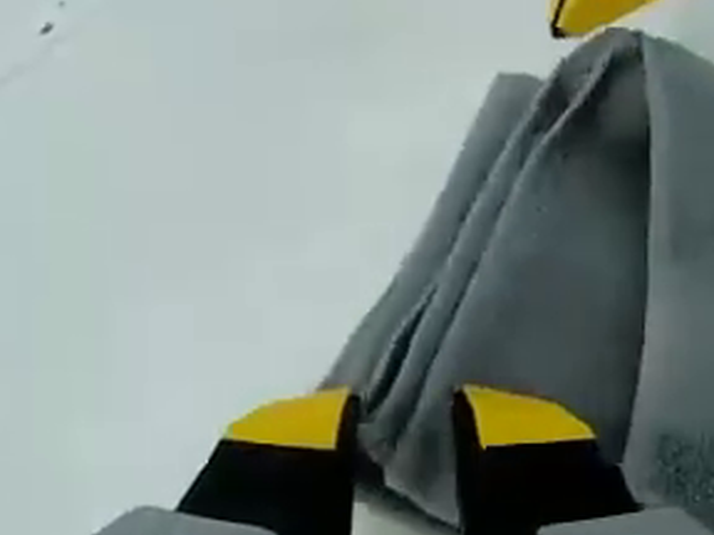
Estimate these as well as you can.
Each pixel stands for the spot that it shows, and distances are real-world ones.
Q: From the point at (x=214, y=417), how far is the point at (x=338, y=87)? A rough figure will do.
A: 163 mm
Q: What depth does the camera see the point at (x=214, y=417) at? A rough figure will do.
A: 171 mm
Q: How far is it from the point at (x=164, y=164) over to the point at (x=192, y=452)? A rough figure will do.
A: 130 mm
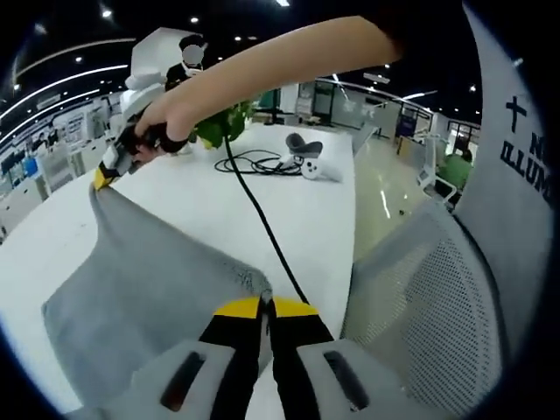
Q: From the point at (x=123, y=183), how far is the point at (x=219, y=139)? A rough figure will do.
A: 379 mm
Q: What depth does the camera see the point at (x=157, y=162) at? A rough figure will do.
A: 645 mm
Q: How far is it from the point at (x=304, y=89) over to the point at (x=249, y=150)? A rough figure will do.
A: 6121 mm
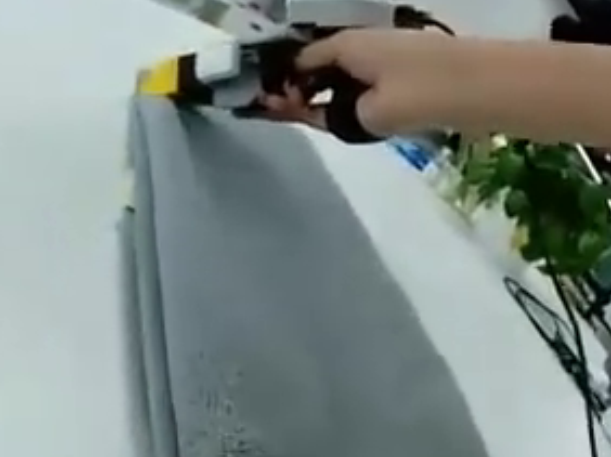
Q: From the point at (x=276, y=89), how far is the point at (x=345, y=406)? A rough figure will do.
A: 206 mm
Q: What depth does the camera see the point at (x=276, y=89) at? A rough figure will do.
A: 290 mm
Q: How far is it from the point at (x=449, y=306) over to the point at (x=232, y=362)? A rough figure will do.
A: 326 mm
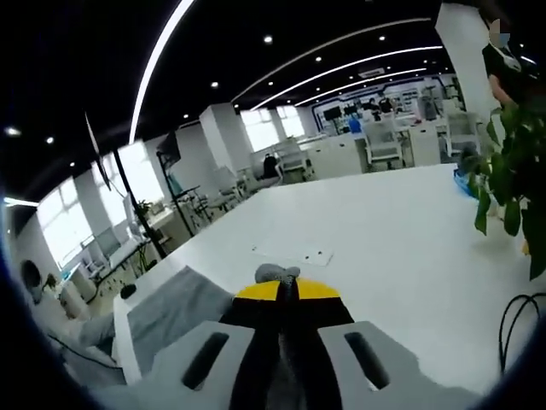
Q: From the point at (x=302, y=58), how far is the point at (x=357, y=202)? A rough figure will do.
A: 4361 mm
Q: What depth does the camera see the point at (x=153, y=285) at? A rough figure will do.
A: 512 mm
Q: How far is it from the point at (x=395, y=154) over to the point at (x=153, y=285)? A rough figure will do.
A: 2672 mm
